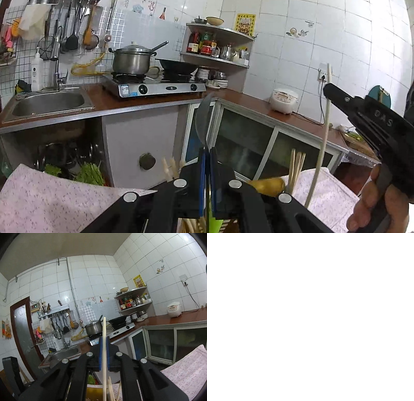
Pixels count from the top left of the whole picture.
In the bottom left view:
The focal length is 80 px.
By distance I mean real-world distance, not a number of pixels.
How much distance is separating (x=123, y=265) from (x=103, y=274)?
0.651 meters

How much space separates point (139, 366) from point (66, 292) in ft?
5.103

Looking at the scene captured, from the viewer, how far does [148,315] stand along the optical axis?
62.26 inches

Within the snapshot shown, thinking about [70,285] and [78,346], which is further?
[70,285]

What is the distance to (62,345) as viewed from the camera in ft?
3.883

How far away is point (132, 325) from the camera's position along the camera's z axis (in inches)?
44.64

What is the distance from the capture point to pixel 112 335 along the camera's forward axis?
1000mm

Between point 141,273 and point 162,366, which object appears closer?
point 162,366

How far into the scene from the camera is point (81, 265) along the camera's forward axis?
4.890ft

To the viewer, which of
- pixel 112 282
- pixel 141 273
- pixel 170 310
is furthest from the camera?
pixel 112 282

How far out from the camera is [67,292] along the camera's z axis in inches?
52.51

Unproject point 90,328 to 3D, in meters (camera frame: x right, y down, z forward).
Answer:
(-0.178, 0.138, 1.042)

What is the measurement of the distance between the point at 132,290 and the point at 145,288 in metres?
0.333

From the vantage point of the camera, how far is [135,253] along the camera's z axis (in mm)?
1251

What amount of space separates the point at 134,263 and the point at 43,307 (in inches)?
80.78

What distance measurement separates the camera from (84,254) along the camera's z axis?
1.512m

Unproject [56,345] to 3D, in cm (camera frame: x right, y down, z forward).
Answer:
(-77.6, 45.6, 109.6)
